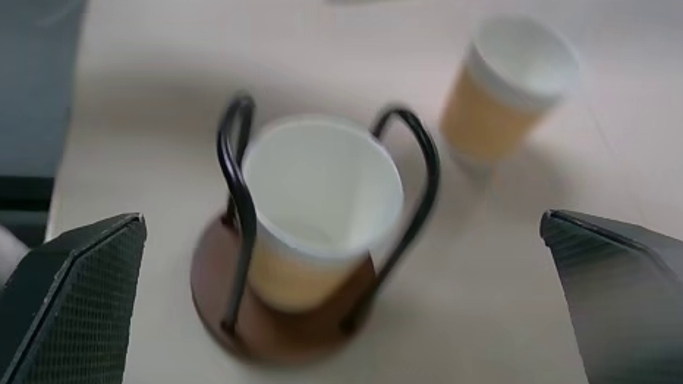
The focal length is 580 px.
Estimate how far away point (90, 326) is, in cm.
7.7
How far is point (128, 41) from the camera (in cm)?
41.3
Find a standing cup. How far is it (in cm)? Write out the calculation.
Pixel: (507, 96)
Edge pixels: (456, 156), (546, 28)
Apparent size = √((546 − 456)² + (156 − 28)²) = 156 px
Real size ≈ 10.1 cm
Depth = focal length × real size / apparent size = 580 × 10.1 / 156 = 37.6 cm
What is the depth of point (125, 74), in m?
0.396
